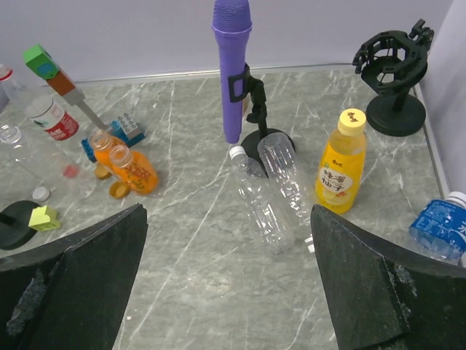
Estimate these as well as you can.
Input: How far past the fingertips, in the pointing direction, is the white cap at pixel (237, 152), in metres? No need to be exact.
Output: About 0.30 metres
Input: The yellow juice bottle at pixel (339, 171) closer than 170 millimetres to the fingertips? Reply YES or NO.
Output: NO
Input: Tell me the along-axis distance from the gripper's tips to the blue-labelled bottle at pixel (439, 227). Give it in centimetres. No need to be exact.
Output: About 13 centimetres
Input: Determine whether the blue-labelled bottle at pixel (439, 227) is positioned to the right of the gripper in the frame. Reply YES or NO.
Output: YES
